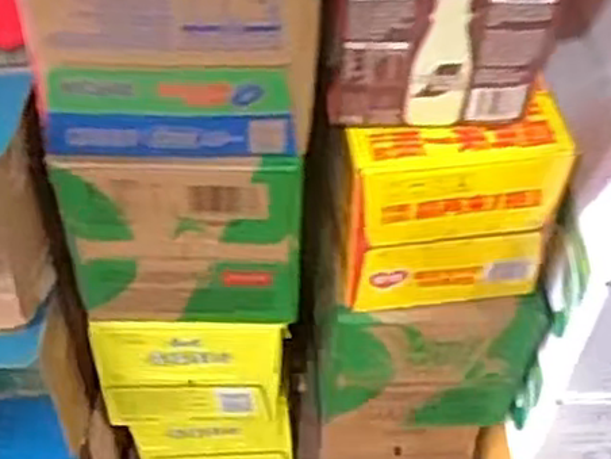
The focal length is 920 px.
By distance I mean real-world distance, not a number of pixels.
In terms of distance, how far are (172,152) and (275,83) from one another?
11.1 centimetres

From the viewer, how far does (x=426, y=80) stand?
797 mm

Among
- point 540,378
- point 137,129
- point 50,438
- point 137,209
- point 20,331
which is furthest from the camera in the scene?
point 50,438

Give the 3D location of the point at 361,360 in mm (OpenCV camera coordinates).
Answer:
(62, 146, 1031)

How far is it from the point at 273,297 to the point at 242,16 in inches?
13.71

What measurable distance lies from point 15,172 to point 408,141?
353 millimetres

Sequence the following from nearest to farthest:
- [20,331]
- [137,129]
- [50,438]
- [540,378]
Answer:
[137,129]
[20,331]
[540,378]
[50,438]

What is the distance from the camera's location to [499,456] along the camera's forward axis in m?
1.240

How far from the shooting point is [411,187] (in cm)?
82.7

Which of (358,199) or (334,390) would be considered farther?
(334,390)

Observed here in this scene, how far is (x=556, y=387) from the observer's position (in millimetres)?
989

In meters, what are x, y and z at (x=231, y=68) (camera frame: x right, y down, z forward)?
(-0.058, -0.126, 0.713)

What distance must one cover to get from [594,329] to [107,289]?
479 mm

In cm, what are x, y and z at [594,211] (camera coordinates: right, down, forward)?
(27.9, -1.7, 89.2)

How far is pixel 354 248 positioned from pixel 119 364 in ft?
1.059

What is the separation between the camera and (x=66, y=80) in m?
0.719

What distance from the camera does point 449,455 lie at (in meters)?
1.324

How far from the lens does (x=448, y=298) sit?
97.6 centimetres

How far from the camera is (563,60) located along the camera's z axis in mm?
974

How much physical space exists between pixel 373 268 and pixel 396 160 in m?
0.145

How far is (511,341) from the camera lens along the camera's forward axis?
1048 millimetres

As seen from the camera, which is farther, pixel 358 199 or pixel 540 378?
pixel 540 378

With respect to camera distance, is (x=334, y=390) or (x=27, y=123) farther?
(x=334, y=390)
